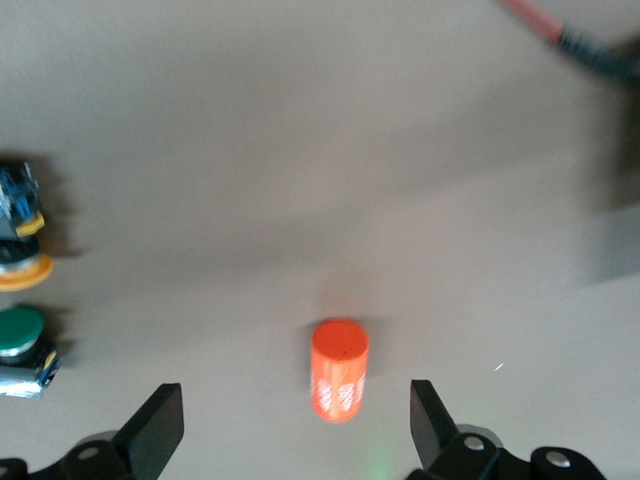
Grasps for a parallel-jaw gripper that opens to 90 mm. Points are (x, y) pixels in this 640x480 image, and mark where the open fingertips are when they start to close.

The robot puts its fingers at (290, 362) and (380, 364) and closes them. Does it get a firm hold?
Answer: Yes

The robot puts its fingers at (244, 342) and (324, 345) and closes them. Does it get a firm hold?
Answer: No

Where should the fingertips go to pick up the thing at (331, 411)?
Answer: [[298, 363], [373, 364]]

